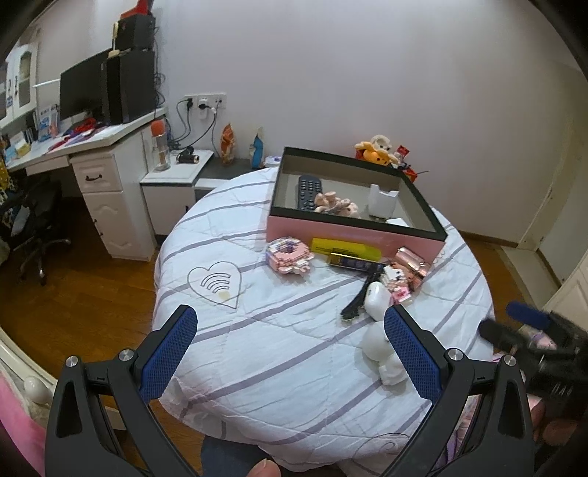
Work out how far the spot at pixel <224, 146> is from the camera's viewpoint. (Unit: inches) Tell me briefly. Depth: 43.8 inches.
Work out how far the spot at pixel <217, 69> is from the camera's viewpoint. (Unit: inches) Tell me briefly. Depth: 35.7 inches.
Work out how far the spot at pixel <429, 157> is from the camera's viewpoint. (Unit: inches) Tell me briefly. Depth: 48.8 inches.
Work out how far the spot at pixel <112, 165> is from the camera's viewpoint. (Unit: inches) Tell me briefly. Depth: 27.2 inches.
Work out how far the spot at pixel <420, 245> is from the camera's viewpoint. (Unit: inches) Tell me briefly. Depth: 12.1 inches.
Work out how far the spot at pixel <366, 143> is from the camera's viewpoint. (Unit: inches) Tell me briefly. Depth: 39.4 inches.
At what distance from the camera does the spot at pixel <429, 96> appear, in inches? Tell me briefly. 37.8 inches from the camera.
